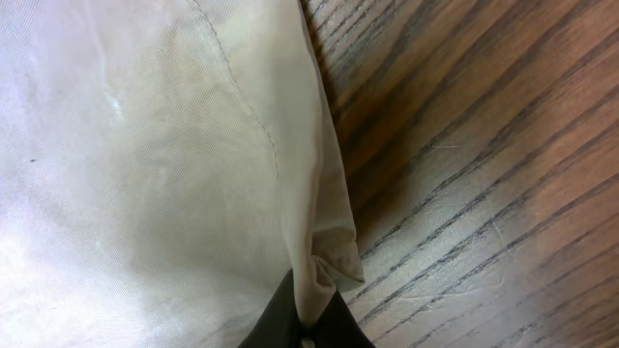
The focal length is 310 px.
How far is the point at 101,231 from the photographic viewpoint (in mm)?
107

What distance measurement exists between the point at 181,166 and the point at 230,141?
0.018 m

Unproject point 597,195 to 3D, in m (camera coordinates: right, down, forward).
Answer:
(0.082, 0.006, 0.087)

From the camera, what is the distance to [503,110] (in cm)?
8.4

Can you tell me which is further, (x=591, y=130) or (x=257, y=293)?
(x=257, y=293)

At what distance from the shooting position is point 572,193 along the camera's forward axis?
3.46 inches

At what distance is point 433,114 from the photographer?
86 mm

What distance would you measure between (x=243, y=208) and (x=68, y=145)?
59 mm

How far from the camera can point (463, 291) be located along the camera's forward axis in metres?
0.101

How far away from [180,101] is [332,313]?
7.0cm

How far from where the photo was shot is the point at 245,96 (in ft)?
0.286

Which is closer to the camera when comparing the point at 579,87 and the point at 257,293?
the point at 579,87

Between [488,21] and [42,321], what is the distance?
0.186 metres

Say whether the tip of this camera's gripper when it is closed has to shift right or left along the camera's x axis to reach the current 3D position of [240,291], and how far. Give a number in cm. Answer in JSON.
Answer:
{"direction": "left", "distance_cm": 2.3}

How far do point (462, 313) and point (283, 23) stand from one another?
0.346 feet

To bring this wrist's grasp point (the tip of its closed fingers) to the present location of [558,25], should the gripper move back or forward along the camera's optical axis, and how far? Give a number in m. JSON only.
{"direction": "back", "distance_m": 0.018}

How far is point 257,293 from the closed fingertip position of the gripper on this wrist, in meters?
0.023

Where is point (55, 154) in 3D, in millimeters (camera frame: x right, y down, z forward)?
(-81, -6, 100)

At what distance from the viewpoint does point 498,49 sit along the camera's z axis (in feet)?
0.262

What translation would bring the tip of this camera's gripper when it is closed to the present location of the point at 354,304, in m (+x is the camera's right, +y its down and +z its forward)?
(0.017, 0.011, 0.013)

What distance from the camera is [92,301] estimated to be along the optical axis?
0.385 ft

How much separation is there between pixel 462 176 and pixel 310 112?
0.156 ft

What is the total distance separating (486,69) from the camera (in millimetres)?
81

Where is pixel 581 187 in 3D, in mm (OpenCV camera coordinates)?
(77, 4, 87)
